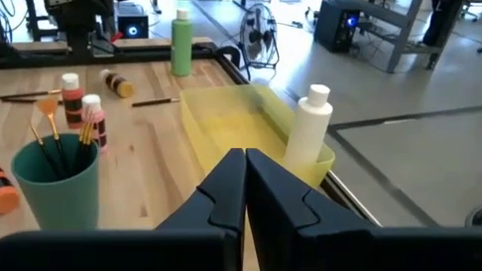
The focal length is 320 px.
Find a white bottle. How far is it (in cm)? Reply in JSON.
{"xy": [313, 112], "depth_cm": 44.7}
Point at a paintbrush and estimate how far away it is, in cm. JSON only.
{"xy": [56, 171], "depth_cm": 37.5}
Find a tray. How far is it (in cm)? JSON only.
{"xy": [236, 116], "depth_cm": 67.4}
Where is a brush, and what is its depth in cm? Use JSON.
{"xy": [54, 91], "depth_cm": 69.0}
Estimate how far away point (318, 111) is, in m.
0.45
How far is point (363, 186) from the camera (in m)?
1.76
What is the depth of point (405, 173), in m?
1.88
